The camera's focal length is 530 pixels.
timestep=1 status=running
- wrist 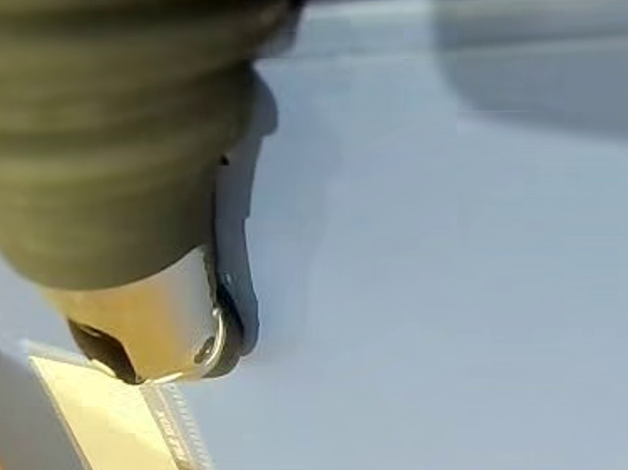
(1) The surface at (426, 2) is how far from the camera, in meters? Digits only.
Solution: 0.055
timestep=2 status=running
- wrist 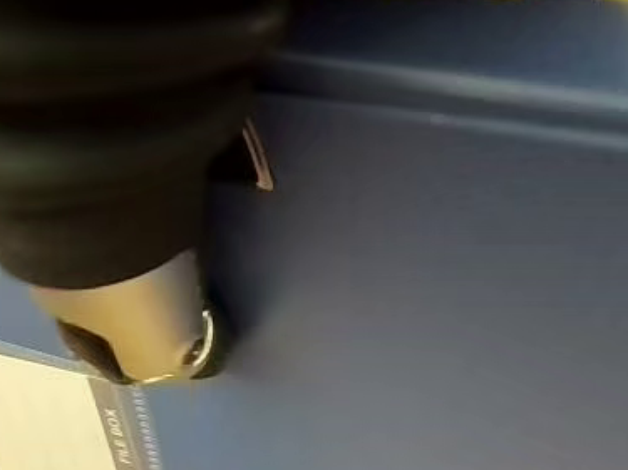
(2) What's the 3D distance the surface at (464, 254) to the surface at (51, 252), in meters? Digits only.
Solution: 0.060
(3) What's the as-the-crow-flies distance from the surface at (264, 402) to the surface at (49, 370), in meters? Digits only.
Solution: 0.053
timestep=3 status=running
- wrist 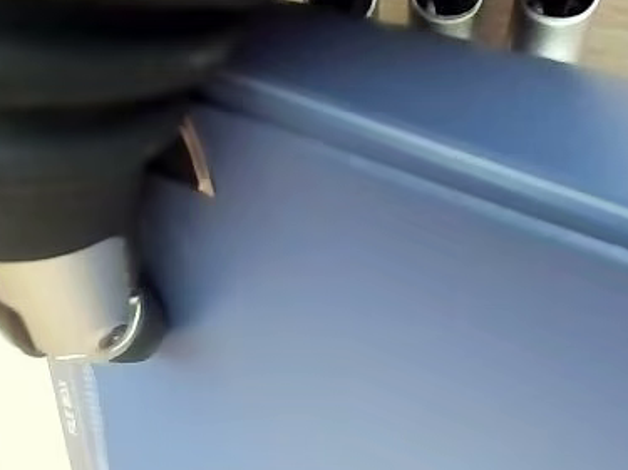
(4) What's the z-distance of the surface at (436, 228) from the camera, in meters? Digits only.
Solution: 0.071
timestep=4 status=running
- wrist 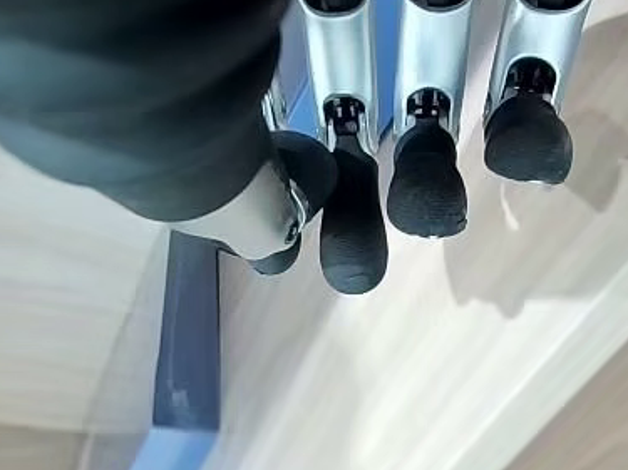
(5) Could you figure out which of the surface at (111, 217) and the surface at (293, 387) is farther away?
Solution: surface at (111, 217)
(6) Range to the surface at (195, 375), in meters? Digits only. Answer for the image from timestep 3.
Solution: 0.103
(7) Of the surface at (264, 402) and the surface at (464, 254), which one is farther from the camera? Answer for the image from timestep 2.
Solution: surface at (264, 402)
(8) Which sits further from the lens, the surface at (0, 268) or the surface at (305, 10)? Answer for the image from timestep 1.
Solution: surface at (0, 268)
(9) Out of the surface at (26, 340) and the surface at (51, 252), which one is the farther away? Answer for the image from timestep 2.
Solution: surface at (26, 340)
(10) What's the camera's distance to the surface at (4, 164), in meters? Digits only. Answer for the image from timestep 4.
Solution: 0.388
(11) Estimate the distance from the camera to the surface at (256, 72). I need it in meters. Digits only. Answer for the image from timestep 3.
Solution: 0.074
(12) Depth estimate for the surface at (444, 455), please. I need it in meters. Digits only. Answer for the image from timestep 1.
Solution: 0.091
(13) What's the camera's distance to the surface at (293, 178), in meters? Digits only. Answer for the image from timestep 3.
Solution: 0.076
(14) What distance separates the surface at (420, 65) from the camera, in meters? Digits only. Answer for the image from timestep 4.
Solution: 0.118
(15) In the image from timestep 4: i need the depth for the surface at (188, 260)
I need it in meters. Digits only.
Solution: 0.394
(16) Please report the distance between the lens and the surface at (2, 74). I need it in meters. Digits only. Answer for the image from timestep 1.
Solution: 0.057
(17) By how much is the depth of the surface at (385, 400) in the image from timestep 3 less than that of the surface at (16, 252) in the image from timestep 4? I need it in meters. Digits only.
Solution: 0.347
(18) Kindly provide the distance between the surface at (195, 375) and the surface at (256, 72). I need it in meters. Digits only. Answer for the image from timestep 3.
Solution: 0.060
